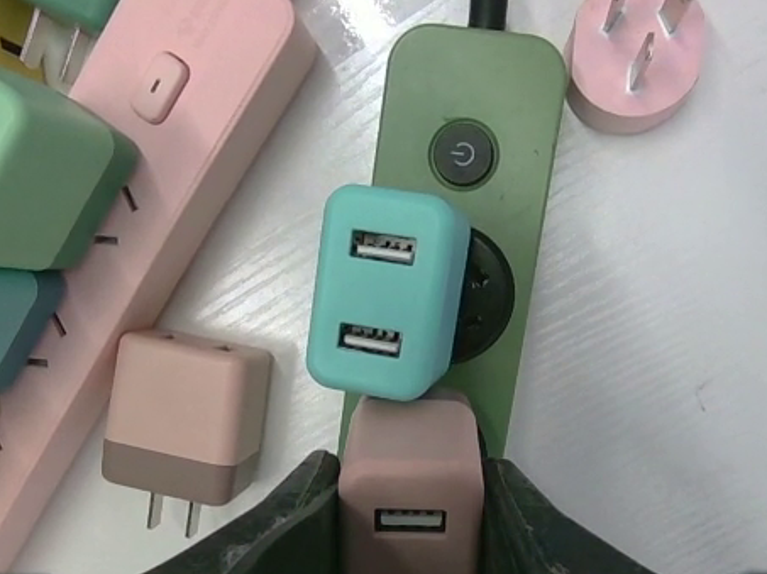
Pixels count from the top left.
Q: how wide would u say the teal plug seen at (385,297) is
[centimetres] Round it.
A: Somewhere near 3 centimetres.
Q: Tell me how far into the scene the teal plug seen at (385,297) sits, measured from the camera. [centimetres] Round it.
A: Roughly 13 centimetres.
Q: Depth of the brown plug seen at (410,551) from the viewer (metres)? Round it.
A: Around 0.12 metres.
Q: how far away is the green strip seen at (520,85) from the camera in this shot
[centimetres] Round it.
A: Roughly 16 centimetres from the viewpoint.
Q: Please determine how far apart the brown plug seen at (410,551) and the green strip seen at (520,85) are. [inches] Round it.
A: Roughly 5 inches.
